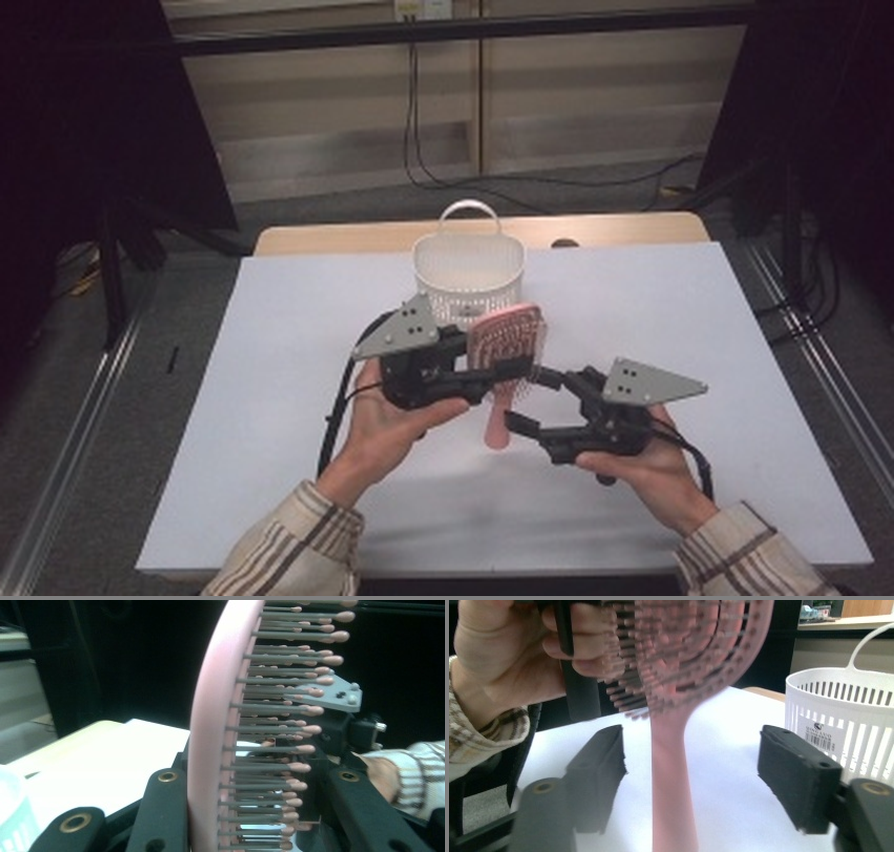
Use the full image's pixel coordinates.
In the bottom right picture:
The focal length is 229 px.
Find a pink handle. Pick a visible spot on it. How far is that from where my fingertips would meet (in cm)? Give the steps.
Where the fingertips would meet: at (689, 739), depth ~ 11.2 cm
Pink handle: at (672, 778), depth ~ 12.0 cm
Ahead = object depth - fingertip depth = 12.0 - 11.2 = 0.8 cm
Right of the fingertips ~ -0.8 cm
Down from the fingertips ~ 2.1 cm
Total distance = sqrt(ahead**2 + right**2 + down**2) = sqrt(0.8**2 + (-0.8)**2 + 2.1**2) = 2.4 cm
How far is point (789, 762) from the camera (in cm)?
7.4
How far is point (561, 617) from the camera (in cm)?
11.3
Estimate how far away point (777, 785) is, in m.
0.082
